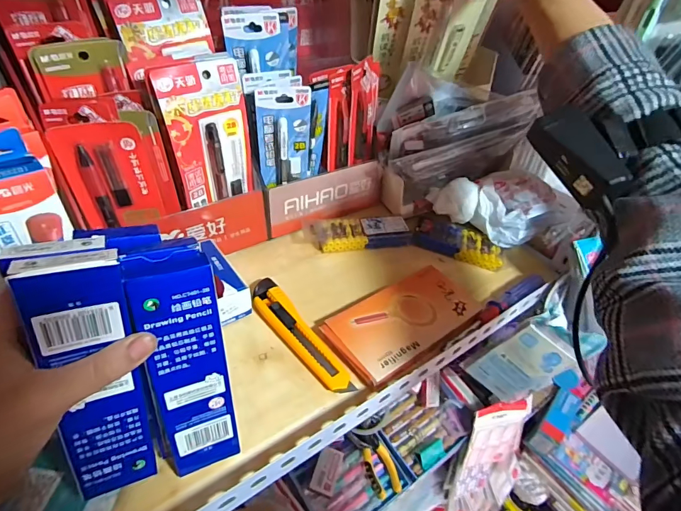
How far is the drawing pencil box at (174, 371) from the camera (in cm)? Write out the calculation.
Edge pixels: (162, 244), (205, 467)
Physical span ≈ 15.5 cm
Span in pixels = √((205 − 162)² + (467 − 244)²) = 227 px
Focal length ≈ 390 px
Depth = focal length × physical span ÷ span in pixels = 390 × 15.5 ÷ 227 = 26.6 cm
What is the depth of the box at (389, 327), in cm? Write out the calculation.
Edge pixels: (344, 360), (455, 282)
Physical span ≈ 14.7 cm
Span in pixels = √((455 − 344)² + (360 − 282)²) = 136 px
Depth = focal length × physical span ÷ span in pixels = 390 × 14.7 ÷ 136 = 42.2 cm
